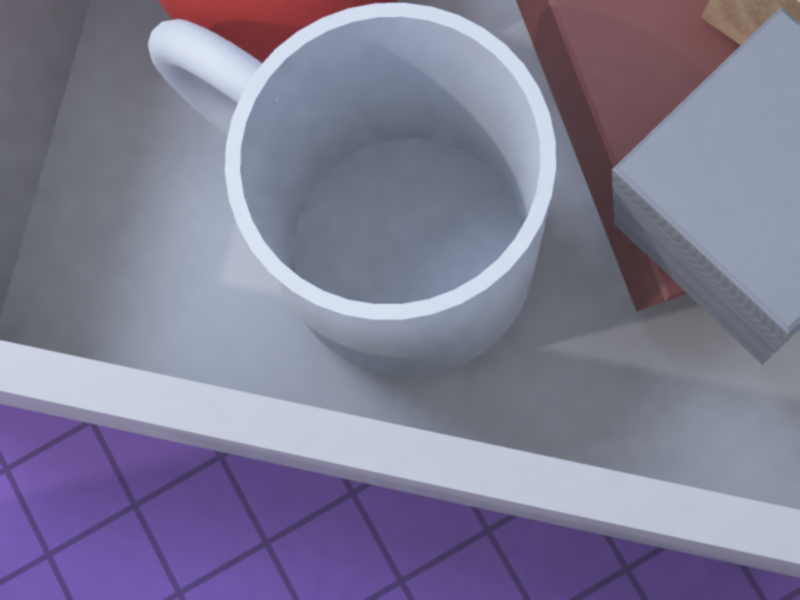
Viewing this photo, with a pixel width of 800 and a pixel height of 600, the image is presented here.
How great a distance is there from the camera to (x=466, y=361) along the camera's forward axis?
303 mm

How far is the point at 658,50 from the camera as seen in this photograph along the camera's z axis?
0.894 ft

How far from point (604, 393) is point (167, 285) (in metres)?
0.12

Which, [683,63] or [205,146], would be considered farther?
[205,146]

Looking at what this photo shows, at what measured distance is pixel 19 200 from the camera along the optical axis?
312 mm

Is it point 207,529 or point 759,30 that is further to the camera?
point 207,529

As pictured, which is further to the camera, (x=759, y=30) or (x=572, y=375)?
(x=572, y=375)

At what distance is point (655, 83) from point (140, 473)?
16.0 centimetres

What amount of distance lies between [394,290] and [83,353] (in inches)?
3.25

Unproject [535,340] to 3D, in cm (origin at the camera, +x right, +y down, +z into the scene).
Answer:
(3.4, 1.0, 30.5)

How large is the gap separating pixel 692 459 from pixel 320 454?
11.1 centimetres

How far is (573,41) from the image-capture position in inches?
10.69

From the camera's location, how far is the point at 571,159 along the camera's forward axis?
314 mm

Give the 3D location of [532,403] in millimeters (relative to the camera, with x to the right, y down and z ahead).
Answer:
(33, 26, 302)

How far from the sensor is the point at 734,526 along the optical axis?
22.3 centimetres

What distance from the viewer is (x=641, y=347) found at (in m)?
0.30

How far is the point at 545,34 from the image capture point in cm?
28.4

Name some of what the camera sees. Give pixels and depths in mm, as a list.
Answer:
- mug (381, 175): 312 mm
